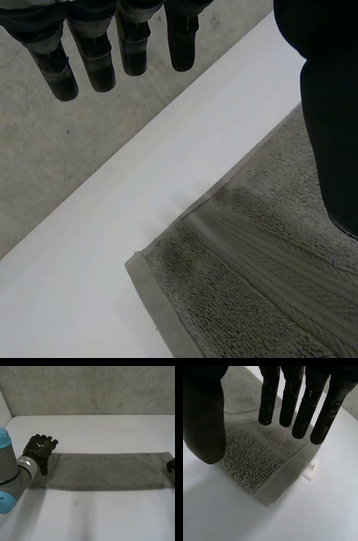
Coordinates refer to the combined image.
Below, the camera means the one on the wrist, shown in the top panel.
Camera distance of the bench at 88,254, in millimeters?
400
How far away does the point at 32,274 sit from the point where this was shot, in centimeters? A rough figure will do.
47
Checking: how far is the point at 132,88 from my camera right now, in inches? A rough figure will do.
26
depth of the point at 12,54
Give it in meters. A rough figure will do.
0.55
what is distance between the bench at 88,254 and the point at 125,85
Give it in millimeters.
392
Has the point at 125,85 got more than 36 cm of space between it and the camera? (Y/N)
Y
